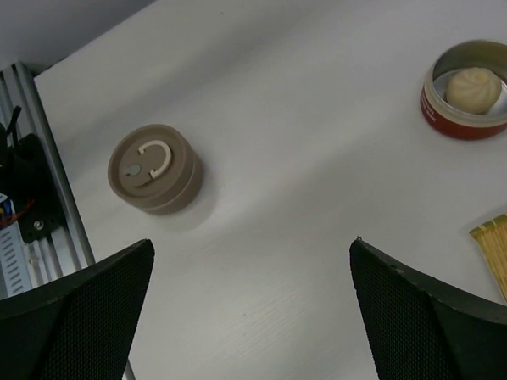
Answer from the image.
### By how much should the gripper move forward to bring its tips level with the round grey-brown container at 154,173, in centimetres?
The round grey-brown container at 154,173 is 22.2 cm ahead.

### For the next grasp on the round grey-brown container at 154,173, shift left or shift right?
Left, no doubt.

